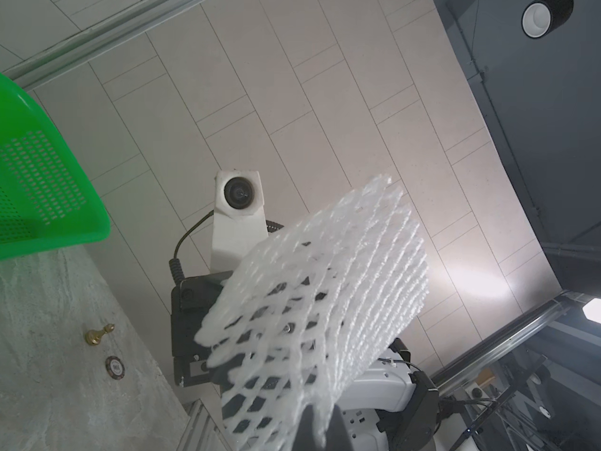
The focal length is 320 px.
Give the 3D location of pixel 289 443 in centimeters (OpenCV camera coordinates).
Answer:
(-0.4, 7.6, 11.6)

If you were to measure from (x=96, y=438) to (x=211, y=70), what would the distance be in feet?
2.060

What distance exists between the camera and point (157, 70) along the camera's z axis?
0.683 metres

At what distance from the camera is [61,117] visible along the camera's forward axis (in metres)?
0.677

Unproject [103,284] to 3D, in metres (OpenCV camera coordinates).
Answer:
(-0.367, 0.105, 0.622)

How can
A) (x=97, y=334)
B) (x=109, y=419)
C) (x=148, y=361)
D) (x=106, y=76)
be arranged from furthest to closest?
(x=106, y=76) → (x=148, y=361) → (x=97, y=334) → (x=109, y=419)

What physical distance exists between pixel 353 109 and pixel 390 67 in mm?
122

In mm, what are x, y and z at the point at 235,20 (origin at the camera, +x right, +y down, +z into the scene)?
(-133, -400, 684)

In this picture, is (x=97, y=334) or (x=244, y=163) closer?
(x=97, y=334)

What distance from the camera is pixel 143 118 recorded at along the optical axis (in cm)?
68.7

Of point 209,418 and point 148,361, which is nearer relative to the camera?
point 148,361

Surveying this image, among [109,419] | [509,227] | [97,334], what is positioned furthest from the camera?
[509,227]

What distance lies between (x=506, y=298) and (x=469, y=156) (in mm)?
343

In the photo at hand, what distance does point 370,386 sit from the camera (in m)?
0.373

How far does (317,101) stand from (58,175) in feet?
1.604

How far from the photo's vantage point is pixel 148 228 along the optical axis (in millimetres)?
701

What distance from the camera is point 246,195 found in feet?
0.913

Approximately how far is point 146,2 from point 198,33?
9.9 cm

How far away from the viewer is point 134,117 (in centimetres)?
68.6

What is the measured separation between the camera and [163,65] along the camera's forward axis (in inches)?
26.87

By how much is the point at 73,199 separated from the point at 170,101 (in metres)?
0.267

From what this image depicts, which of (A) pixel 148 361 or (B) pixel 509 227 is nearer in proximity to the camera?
(A) pixel 148 361

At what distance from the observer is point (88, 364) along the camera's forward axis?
486 mm
